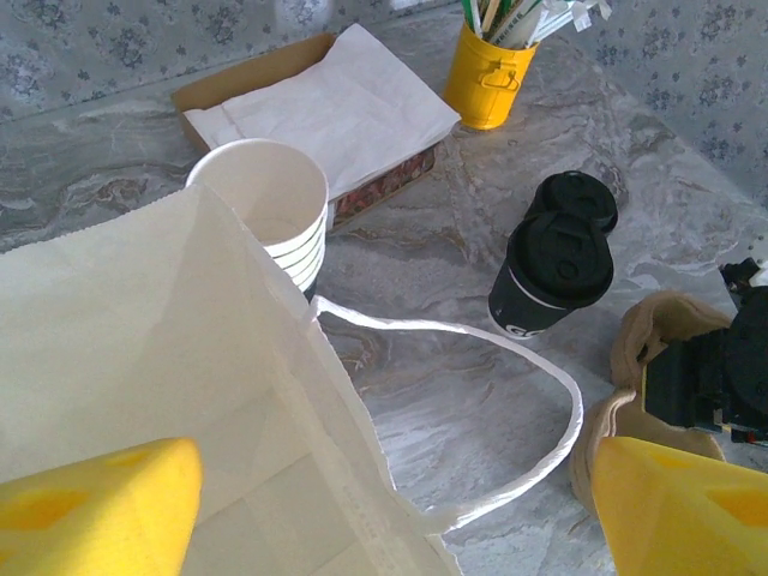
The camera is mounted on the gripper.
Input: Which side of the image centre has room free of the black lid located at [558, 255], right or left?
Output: Left
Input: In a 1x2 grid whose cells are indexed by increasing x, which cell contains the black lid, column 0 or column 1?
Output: Column 1
